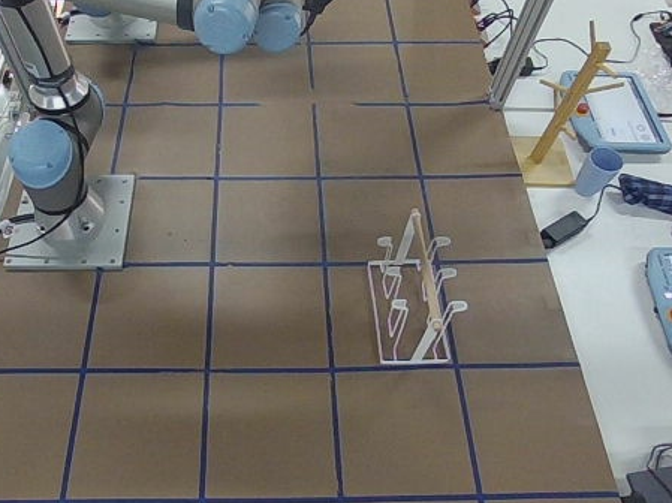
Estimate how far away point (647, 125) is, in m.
1.439
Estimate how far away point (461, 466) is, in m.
0.971
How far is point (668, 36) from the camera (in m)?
1.627
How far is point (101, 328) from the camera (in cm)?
110.9
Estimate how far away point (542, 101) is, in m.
1.520
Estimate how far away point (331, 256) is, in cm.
118.8
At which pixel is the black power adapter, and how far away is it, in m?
(570, 223), 1.295 m
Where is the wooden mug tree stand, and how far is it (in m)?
(550, 157), 1.403 m
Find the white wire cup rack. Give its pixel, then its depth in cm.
(410, 324), 110.5 cm
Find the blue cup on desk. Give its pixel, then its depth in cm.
(600, 165), 130.1 cm
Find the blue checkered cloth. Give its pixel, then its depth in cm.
(636, 190), 131.9 cm
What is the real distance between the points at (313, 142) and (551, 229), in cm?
59.6
